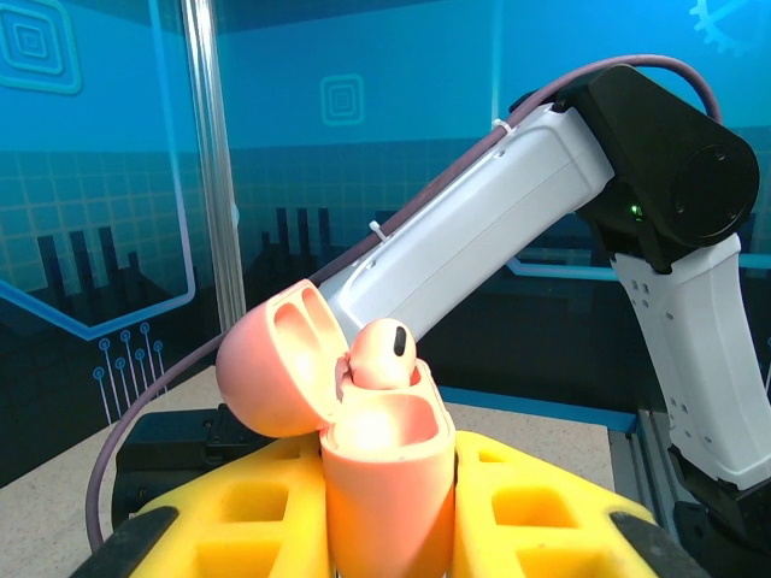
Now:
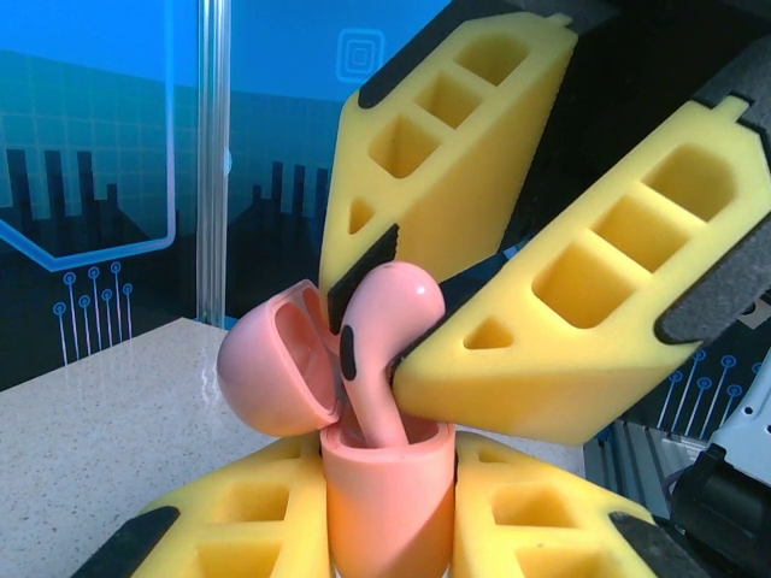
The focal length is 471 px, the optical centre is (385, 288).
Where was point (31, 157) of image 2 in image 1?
[59, 240]
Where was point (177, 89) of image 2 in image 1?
[181, 156]
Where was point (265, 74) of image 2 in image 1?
[258, 129]
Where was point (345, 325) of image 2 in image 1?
moved
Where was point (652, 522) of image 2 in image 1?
on the gripper
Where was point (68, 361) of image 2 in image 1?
[111, 421]
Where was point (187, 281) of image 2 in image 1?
[212, 330]
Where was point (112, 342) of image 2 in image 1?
[150, 398]
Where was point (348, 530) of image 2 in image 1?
moved
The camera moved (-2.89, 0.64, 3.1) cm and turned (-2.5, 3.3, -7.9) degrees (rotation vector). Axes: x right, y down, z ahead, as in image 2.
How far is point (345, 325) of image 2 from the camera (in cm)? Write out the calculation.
Match in image 1: it moved, so can't triangulate
Depth by eye ≈ 7.1 cm
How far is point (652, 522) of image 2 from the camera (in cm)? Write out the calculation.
Match in image 1: it moves with the camera, so can't triangulate
Depth by eye ≈ 6.5 cm
